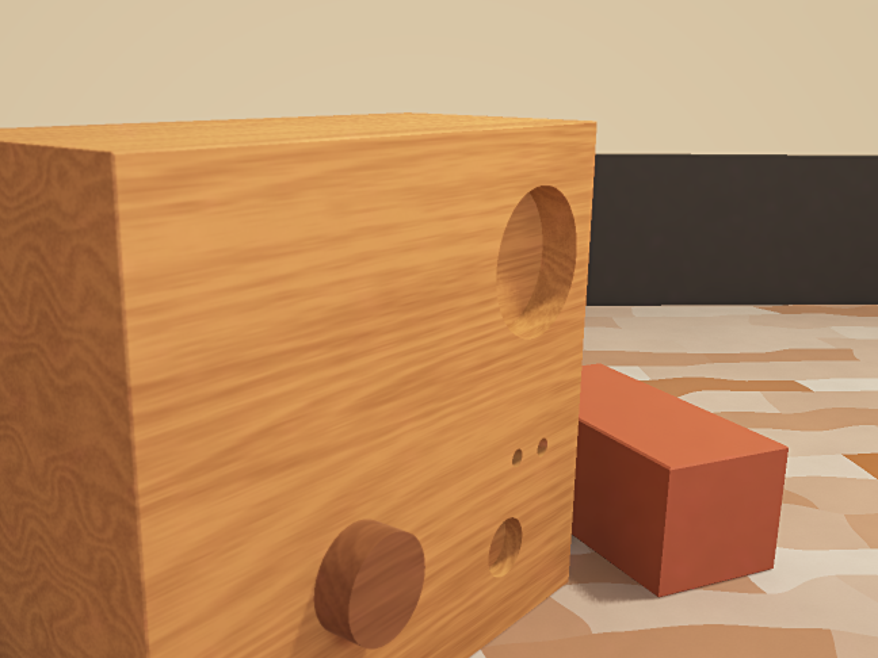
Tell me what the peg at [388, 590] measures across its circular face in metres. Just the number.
0.032
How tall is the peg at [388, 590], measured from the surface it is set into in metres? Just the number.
0.012
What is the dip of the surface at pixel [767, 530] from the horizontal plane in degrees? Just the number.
90
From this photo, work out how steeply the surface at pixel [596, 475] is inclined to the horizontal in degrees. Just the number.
90
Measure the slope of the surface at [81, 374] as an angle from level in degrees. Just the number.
90
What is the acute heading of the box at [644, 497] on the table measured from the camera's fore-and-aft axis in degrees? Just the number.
27
